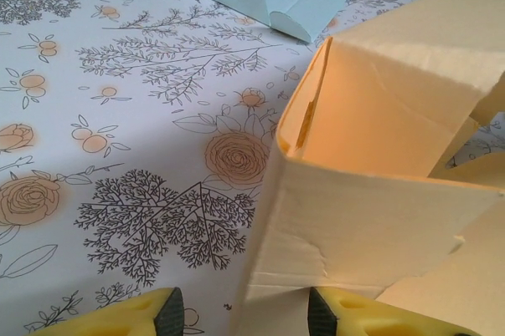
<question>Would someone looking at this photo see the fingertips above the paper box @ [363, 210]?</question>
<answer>No.</answer>
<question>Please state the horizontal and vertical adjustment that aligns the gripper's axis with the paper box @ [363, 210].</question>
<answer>Right: 2.3 centimeters and up: 3.8 centimeters.</answer>
